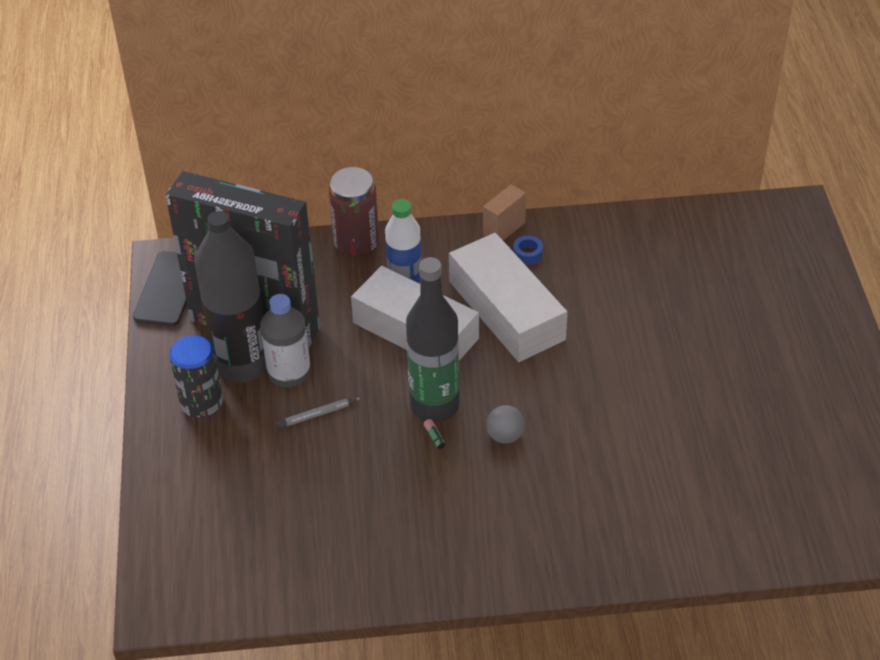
With the gripper opened to 3 centimetres, will the bottle at (285, 343) fit between the fingers?
No.
I'd like the real length of the jar, please. Report lengths in centimeters.
15 centimetres.
open gripper how much for the jar? Report lengths in centimeters.
8 centimetres.
